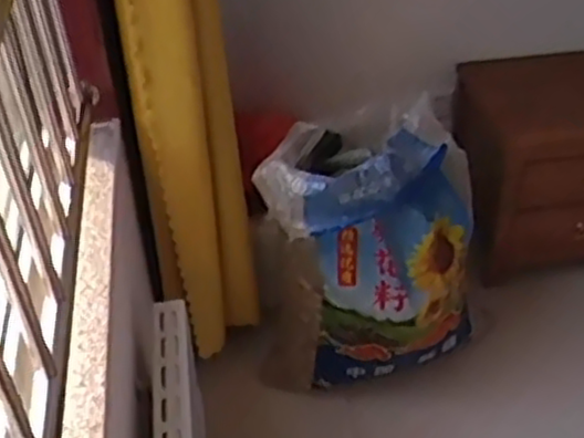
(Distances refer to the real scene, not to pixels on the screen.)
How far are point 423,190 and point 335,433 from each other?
689 millimetres

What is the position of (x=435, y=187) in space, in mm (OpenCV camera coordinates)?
(299, -66, 1658)

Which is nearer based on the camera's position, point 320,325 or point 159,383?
point 159,383

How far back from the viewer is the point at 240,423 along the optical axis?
191.9 centimetres

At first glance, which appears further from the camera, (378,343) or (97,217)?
(378,343)

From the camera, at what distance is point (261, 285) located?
1.883 metres

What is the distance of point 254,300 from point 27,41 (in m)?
0.858

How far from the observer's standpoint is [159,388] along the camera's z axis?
132.4cm

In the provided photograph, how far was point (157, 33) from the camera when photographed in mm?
1410

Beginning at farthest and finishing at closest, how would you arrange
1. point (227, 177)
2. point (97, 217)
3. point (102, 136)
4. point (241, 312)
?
1. point (241, 312)
2. point (227, 177)
3. point (102, 136)
4. point (97, 217)

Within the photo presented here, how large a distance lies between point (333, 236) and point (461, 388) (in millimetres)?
678

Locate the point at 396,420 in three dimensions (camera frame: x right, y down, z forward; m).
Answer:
(0.262, 0.505, 1.976)

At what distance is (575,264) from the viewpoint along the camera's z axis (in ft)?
6.721

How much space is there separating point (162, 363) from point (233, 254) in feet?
1.584

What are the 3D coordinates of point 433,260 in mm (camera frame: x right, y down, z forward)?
(285, 84, 1598)

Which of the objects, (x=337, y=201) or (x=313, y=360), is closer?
(x=337, y=201)

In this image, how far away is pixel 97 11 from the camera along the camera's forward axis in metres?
1.419

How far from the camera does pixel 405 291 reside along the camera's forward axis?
5.291 ft

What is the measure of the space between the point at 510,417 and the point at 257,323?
70.1cm

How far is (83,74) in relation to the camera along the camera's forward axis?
4.758 ft

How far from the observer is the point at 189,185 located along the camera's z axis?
162.2 cm

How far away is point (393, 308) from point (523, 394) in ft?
1.943

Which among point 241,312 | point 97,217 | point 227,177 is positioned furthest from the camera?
point 241,312
